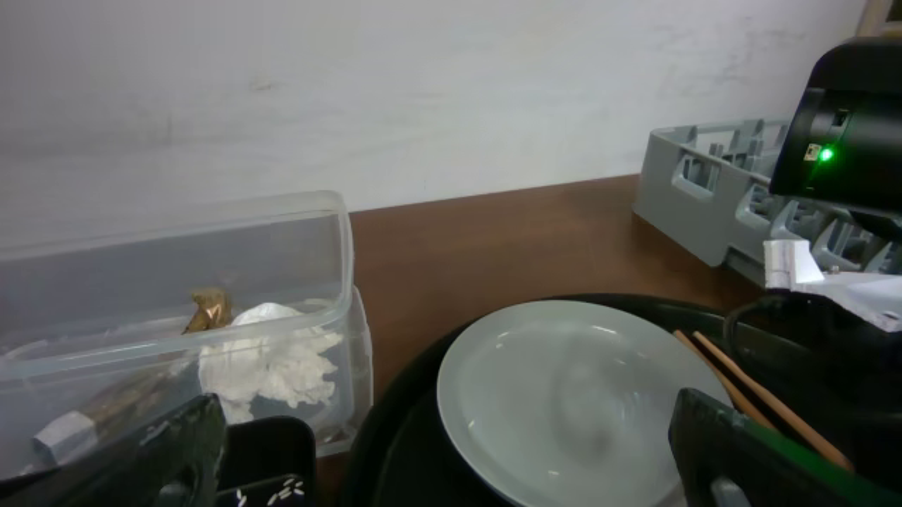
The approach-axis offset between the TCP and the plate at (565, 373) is 19.2 centimeters.
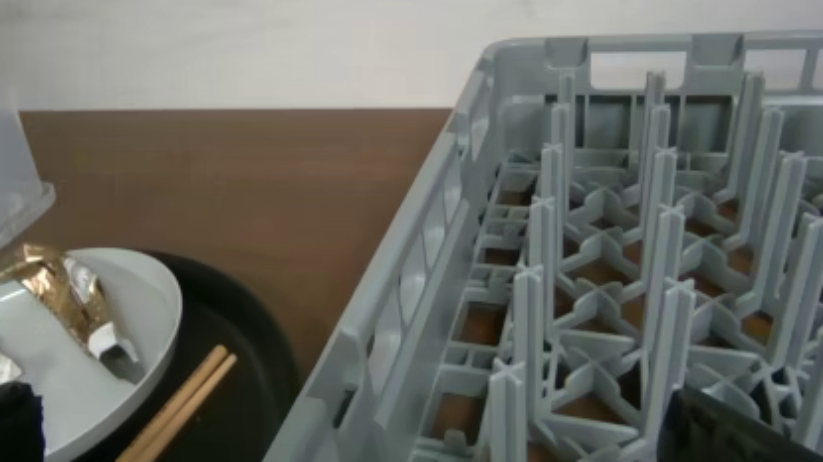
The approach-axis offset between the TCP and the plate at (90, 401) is 18.9 centimeters.
